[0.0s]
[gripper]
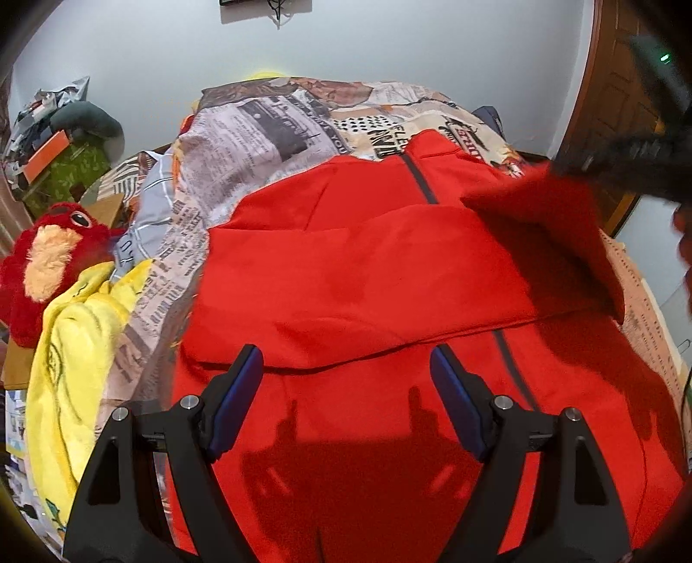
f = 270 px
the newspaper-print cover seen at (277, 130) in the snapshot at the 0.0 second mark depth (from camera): 406 millimetres
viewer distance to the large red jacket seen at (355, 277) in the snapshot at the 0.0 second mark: 244 millimetres
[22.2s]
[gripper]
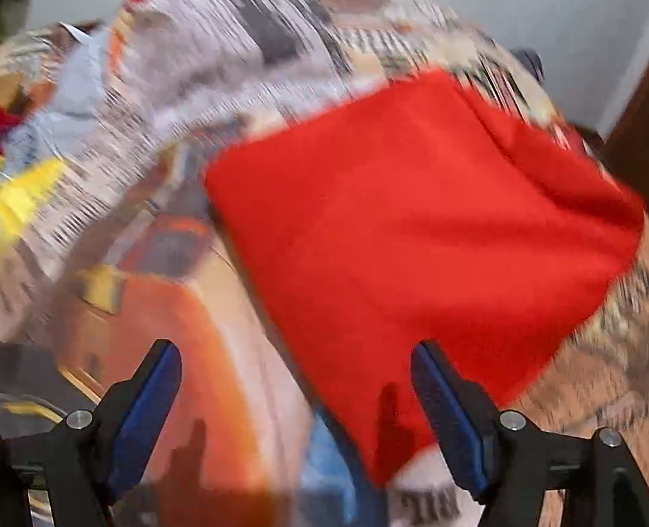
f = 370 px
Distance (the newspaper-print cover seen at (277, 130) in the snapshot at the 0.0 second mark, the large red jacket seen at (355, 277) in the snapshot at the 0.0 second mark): 332 millimetres
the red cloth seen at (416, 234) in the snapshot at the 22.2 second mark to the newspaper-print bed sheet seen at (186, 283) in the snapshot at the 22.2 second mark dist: 156 millimetres
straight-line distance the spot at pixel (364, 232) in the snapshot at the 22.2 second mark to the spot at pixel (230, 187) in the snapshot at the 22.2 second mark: 105 millimetres
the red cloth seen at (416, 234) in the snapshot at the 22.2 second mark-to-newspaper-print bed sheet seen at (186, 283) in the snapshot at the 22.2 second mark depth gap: 50 millimetres
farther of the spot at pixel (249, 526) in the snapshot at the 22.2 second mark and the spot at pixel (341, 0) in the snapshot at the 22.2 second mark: the spot at pixel (341, 0) in the snapshot at the 22.2 second mark
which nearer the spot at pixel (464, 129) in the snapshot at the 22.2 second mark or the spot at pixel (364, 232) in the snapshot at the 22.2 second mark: the spot at pixel (364, 232) in the snapshot at the 22.2 second mark
